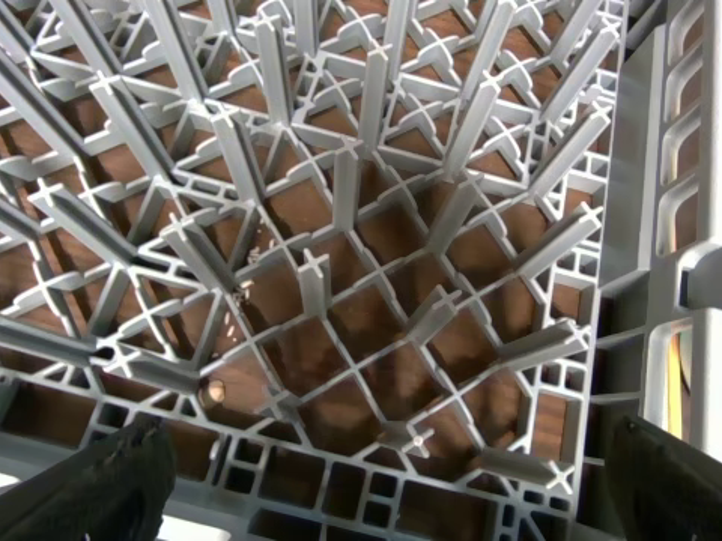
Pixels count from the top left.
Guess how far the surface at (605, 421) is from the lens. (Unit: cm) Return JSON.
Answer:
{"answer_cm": 24.5}
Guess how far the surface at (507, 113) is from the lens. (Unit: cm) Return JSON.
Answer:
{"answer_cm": 30.6}
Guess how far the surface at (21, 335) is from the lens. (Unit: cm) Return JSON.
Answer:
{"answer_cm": 19.7}
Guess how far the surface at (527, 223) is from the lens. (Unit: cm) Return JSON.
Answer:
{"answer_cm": 29.2}
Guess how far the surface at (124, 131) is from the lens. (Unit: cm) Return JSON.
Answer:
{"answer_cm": 24.0}
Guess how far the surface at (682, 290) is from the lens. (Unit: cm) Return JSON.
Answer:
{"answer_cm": 20.8}
